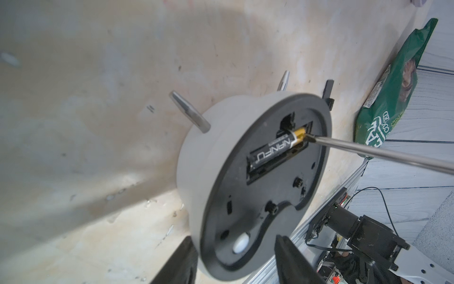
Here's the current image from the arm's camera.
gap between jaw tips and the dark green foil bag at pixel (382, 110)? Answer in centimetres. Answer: 36.9cm
